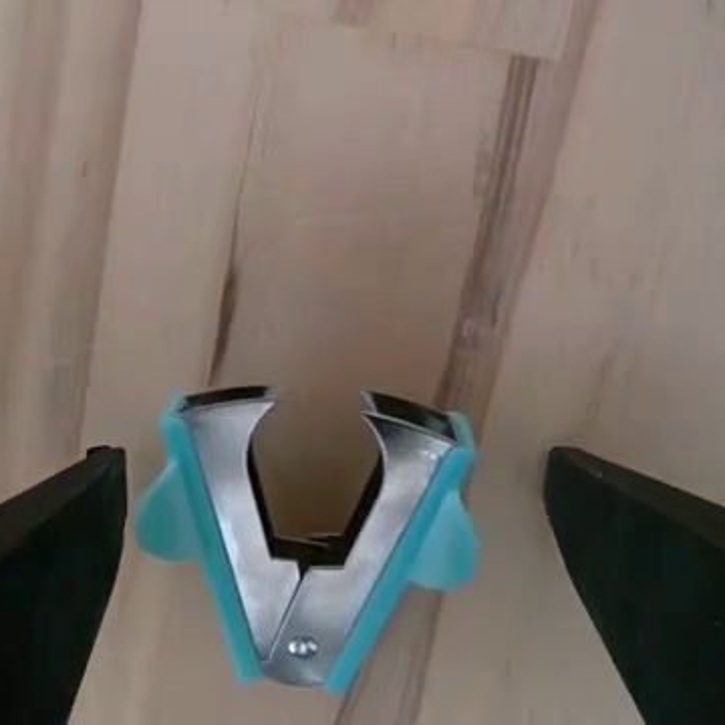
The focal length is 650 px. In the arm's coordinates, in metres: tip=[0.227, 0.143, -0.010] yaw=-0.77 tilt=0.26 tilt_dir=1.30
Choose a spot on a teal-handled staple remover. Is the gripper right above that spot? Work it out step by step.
Teal-handled staple remover: pixel (305, 591)
Going straight down, the gripper lands at: (345, 482)
Error right in the image ~ -0.006 m
Error up in the image ~ -0.015 m
Image right, in the arm's axes = (cos(yaw), sin(yaw)) = (cos(-0.77), sin(-0.77)) = (0.718, -0.696)
Image up, in the arm's axes = (-sin(yaw), cos(yaw)) = (0.696, 0.718)
Move = error right * image right + error up * image up = -0.006 * (0.718, -0.696) + (-0.015) * (0.696, 0.718) = (-0.015, -0.007) m
Target = tip + move = (0.227, 0.143) + (-0.015, -0.007) = (0.212, 0.136) m
Length of the move = sqrt((-0.015)**2 + (-0.007)**2) = 0.017 m
Lined up (within 0.02 m)? 0.017 < 0.02, so yes
